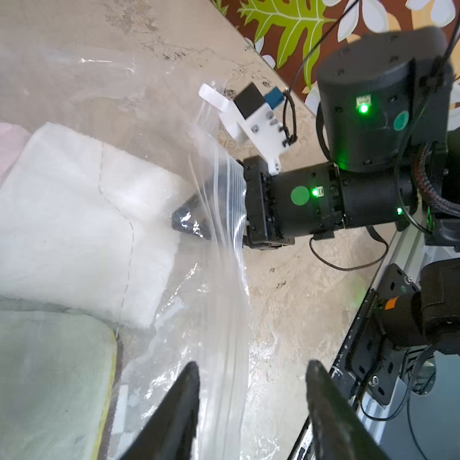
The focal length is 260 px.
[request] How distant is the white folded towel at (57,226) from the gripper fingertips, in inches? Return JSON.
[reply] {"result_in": 9.3}
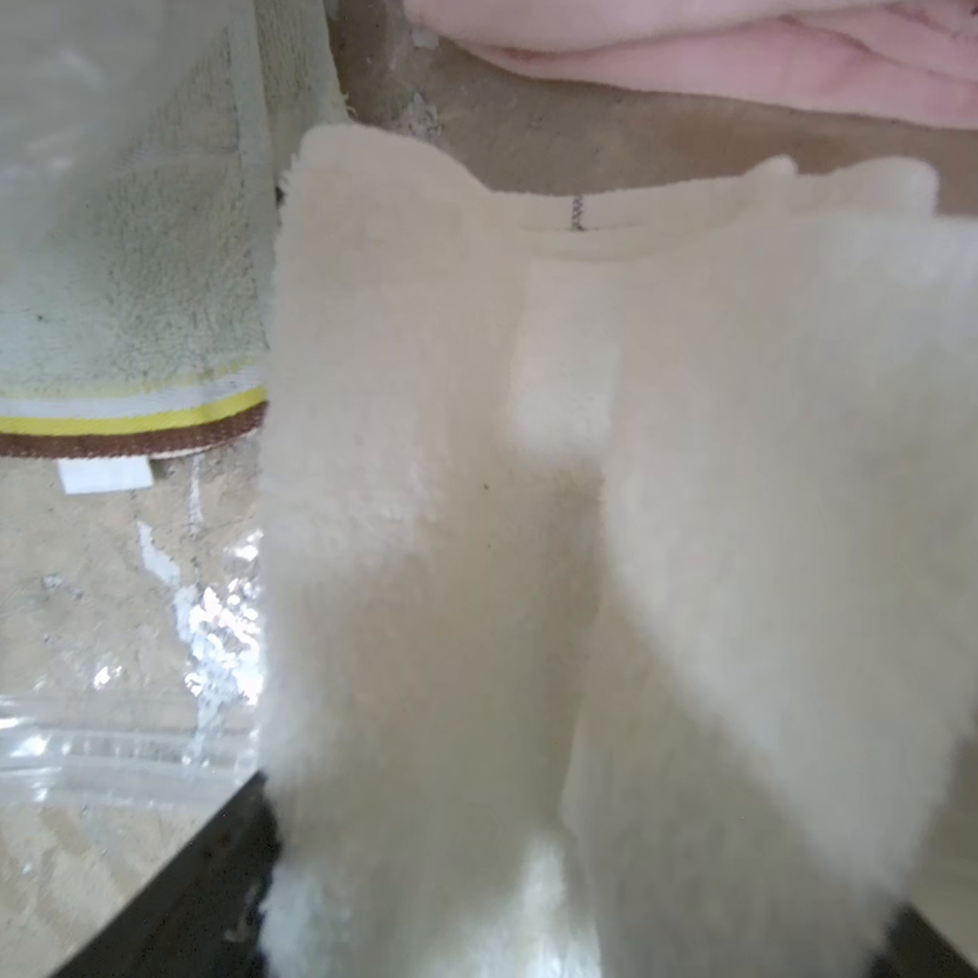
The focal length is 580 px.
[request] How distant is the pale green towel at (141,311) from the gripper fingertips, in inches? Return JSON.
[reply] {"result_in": 5.1}
